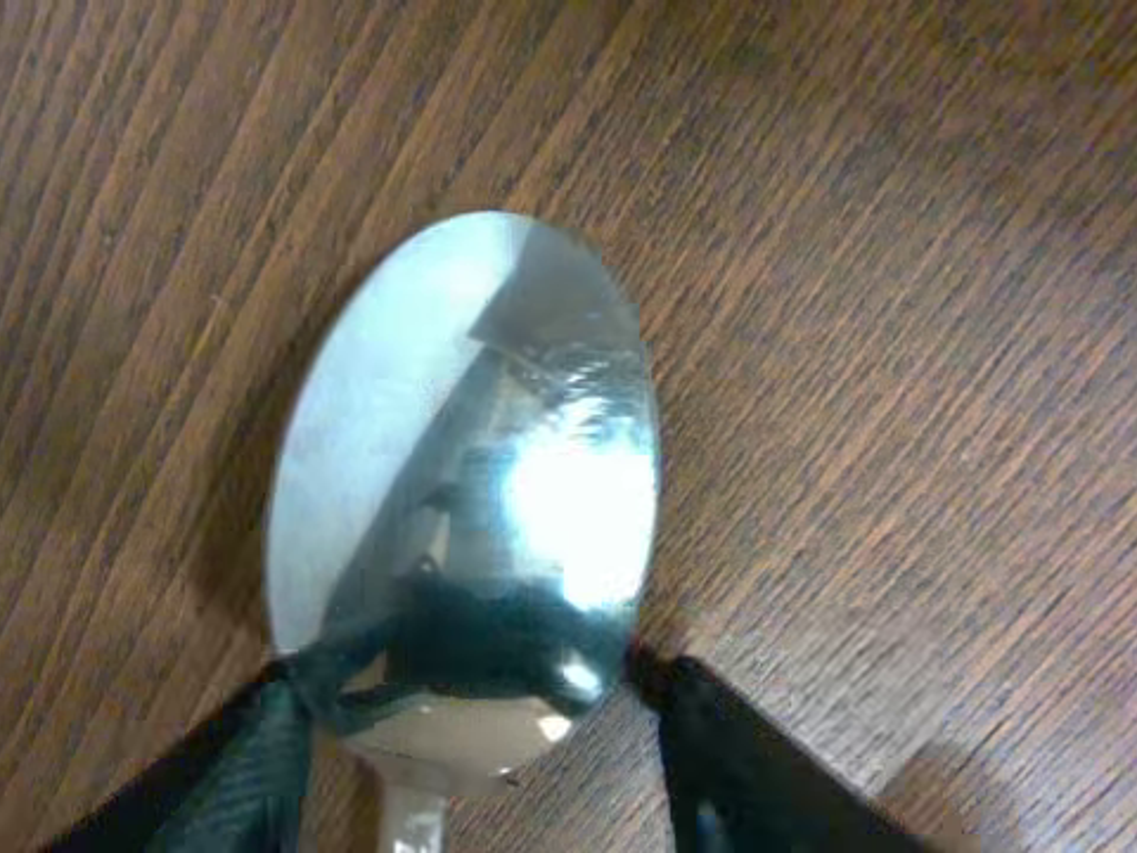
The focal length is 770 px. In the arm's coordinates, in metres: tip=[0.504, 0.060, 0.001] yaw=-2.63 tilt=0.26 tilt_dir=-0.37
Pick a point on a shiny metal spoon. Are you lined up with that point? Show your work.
Shiny metal spoon: pixel (467, 477)
Going straight down, the gripper lands at: (481, 700)
Error right in the picture ~ -0.001 m
Error up in the picture ~ 0.031 m
Picture right, in the arm's axes = (cos(yaw), sin(yaw)) = (cos(-2.63), sin(-2.63)) = (-0.872, -0.490)
Picture up, in the arm's axes = (-sin(yaw), cos(yaw)) = (0.490, -0.872)
Move = error right * picture right + error up * picture up = -0.001 * (-0.872, -0.490) + 0.031 * (0.490, -0.872) = (0.016, -0.027) m
New position = tip + move = (0.504, 0.060) + (0.016, -0.027) = (0.520, 0.033) m
Length of the move = sqrt(0.016**2 + (-0.027)**2) = 0.031 m
Lined up (within 0.02 m)? 0.031 >= 0.02, so no
